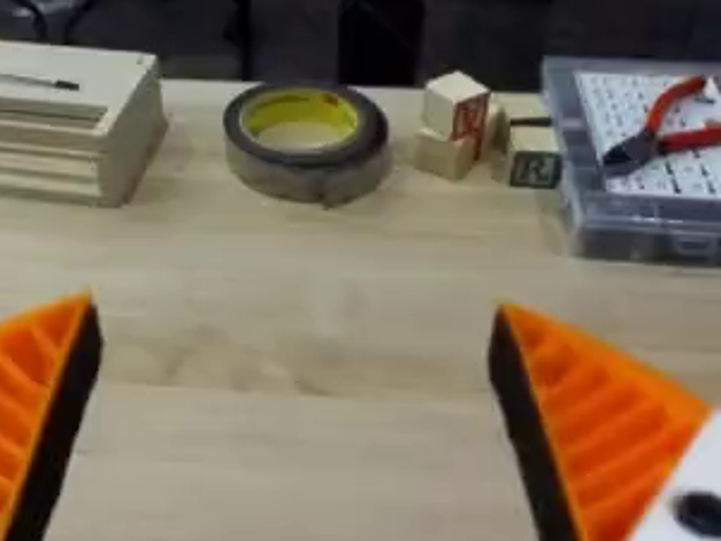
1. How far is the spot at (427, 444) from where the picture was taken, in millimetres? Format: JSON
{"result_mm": 429}
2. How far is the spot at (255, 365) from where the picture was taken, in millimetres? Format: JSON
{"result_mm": 458}
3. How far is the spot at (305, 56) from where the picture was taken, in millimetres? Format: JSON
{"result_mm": 2561}
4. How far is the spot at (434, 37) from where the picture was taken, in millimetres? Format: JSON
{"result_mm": 2646}
